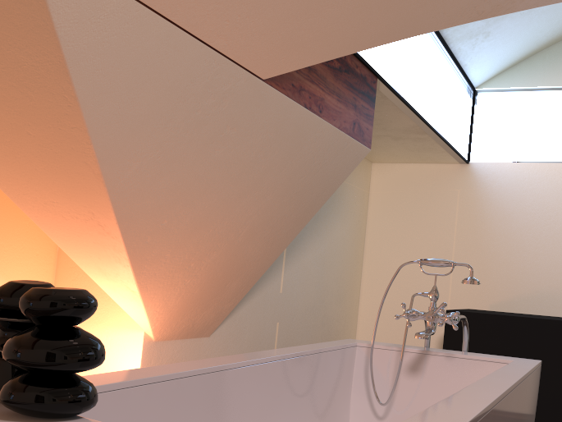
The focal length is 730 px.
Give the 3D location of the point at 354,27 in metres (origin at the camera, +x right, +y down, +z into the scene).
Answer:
(0.24, -0.60, 2.40)

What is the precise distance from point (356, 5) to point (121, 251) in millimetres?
1177

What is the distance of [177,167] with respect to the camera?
8.14 ft

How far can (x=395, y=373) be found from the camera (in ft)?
9.40

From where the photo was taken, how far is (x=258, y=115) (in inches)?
103

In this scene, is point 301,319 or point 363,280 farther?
point 363,280

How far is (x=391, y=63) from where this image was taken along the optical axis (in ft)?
13.0

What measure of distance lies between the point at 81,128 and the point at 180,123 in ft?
1.21

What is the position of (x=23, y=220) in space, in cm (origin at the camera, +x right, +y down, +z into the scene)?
(-117, 4, 333)

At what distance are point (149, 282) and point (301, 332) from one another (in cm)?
219

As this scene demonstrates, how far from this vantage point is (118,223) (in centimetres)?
246

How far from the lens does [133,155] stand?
226cm

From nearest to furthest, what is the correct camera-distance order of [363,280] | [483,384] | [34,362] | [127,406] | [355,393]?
[34,362] < [127,406] < [483,384] < [355,393] < [363,280]

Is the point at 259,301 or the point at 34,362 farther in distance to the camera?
the point at 259,301

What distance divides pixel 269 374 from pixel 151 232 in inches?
29.9

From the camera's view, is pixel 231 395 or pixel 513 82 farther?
pixel 513 82

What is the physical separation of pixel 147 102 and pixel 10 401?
3.97 feet

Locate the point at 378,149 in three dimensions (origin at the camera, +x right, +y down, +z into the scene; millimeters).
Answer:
(734, -464, 5479)

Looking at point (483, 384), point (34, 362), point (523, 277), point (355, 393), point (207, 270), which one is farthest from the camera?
point (523, 277)

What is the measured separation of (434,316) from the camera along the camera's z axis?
8.76ft

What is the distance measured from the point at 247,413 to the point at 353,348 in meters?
0.94

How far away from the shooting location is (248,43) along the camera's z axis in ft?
7.34

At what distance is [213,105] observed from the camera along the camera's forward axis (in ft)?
7.82
